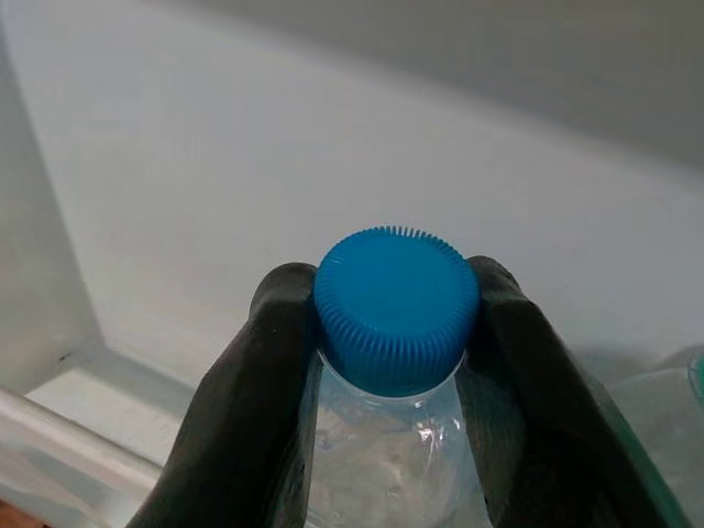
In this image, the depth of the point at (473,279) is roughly 3.1in.
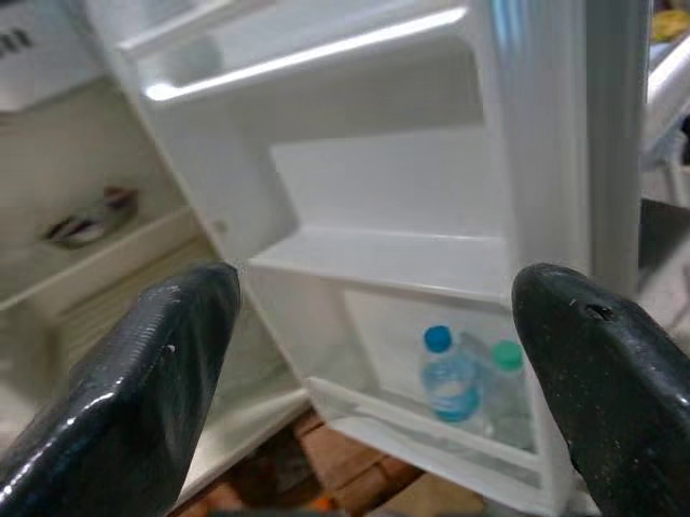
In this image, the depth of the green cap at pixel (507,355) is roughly 16.5in.
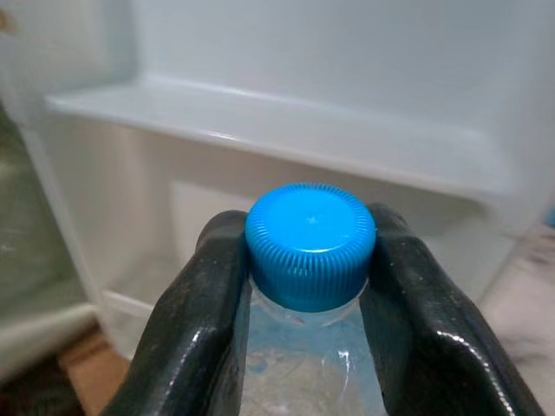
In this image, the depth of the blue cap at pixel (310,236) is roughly 3.0in.
